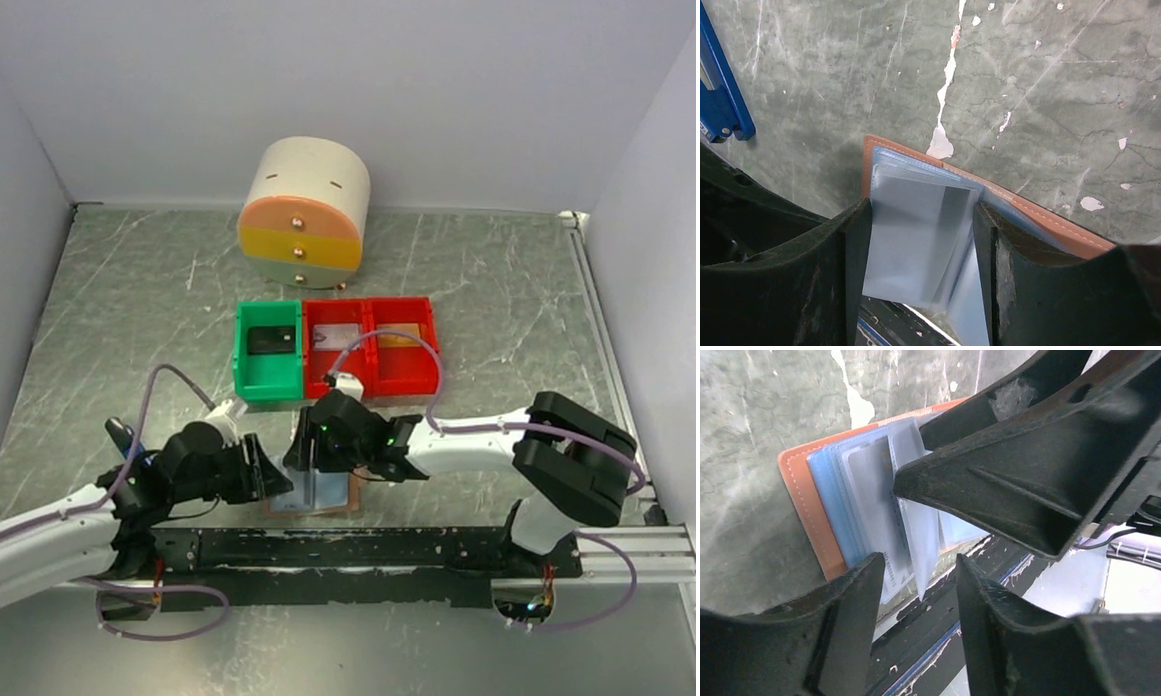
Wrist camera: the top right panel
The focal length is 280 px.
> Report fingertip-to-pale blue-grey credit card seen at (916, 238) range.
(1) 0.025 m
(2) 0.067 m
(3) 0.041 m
(1) 0.025 m
